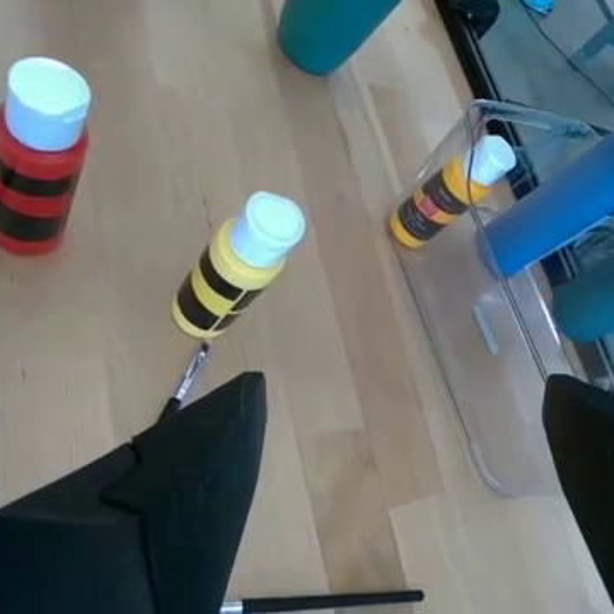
Lateral avoidance of the blue paint bottle seen at (579, 193): which direction should the gripper move?
Answer: Left
Hey, can you tell me whether the red bottle seen at (40, 154) is closer to the camera or farther from it than the small yellow-and-black bottle seen at (447, 195)?
Answer: Closer
How far should the blue paint bottle seen at (579, 193) move left/right, up/down and forward/back, in the camera's frame, to reach where the small yellow-and-black bottle seen at (447, 195) is? No need to be exact.
Answer: Left by 0.10 m, down by 0.01 m and back by 0.02 m
To get the yellow bottle seen at (239, 265) over to the small yellow-and-black bottle seen at (447, 195), would it have to move closer to the camera or farther from the camera?
Answer: Farther
